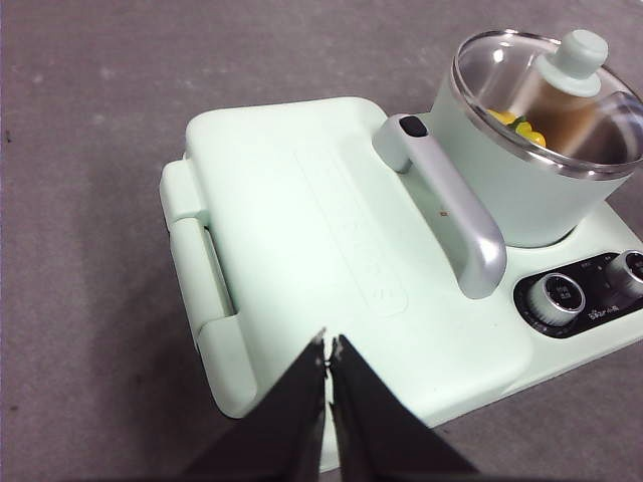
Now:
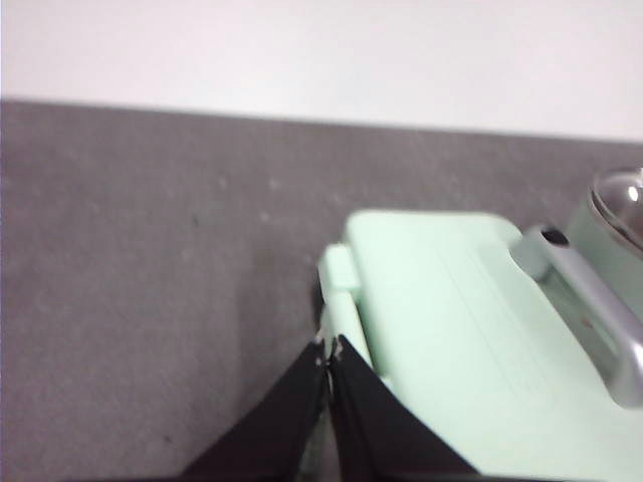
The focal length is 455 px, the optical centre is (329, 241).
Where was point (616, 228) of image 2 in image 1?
[473, 108]
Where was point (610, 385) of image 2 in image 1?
[460, 278]
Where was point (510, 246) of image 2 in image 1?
[373, 134]
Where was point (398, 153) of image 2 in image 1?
[260, 13]
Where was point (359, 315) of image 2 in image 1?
[211, 240]
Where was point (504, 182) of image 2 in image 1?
[381, 41]
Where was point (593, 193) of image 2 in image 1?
[454, 67]
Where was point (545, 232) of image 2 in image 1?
[403, 122]
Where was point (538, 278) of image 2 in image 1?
[399, 170]
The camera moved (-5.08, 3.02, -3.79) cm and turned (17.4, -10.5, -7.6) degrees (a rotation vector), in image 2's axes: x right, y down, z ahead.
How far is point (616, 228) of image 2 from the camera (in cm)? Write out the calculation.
Match in image 1: (473, 108)
Lens distortion: small
Without the rotation = (473, 108) rotated by (-17.4, 10.5, 7.6) degrees = (573, 272)
Shift in y = 272 - 228 = 44 px
Pixels from centre = 272 - 241 = 31 px
Depth = (focal length * move down - pixels from centre * move ahead) / shift = (455 * 3.02 - 31 * (-3.79)) / 44 = (1374.1 - (-117.49)) / 44 = 1491.59 / 44 = 33.9 cm
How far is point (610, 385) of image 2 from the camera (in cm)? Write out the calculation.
Match in image 1: (460, 278)
Lens distortion: small
Without the rotation = (460, 278) rotated by (-17.4, 10.5, 7.6) degrees = (556, 461)
Shift in y = 461 - 385 = 76 px
Pixels from centre = 461 - 241 = 220 px
Depth = (focal length * move down - pixels from centre * move ahead) / shift = (455 * 3.02 - 220 * (-3.79)) / 76 = (1374.1 - (-833.8)) / 76 = 2207.9 / 76 = 29.1 cm
